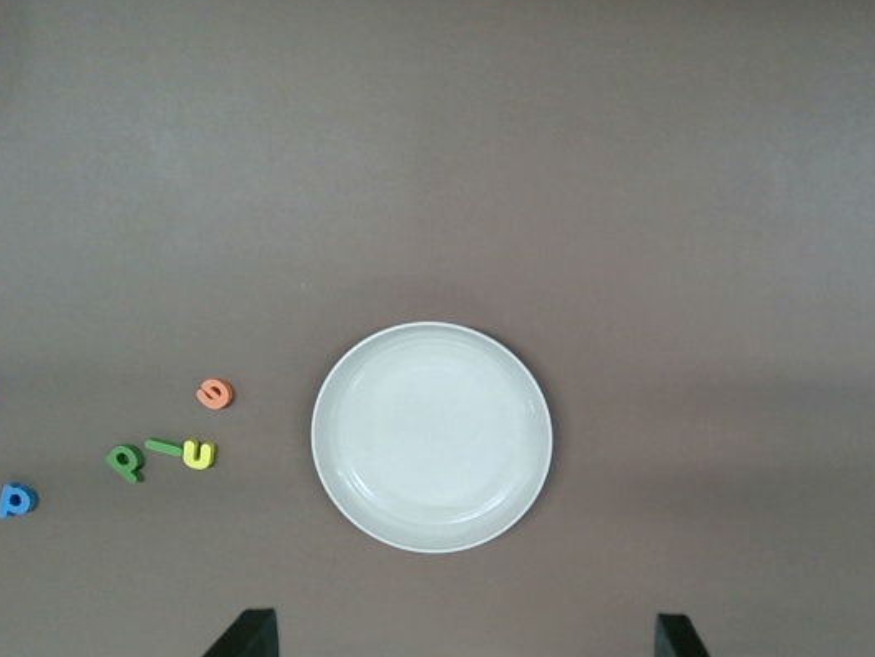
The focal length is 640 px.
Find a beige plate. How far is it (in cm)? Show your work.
Position in the image: (433, 437)
Endpoints: (310, 438), (552, 438)
Size in pixels = 552 − 310 = 242 px
True size ≈ 20.1 cm
Depth = focal length × true size ÷ size in pixels = 640 × 20.1 ÷ 242 = 53.2 cm
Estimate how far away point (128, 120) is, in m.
0.498
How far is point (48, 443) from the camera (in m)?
0.556
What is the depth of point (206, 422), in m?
0.553
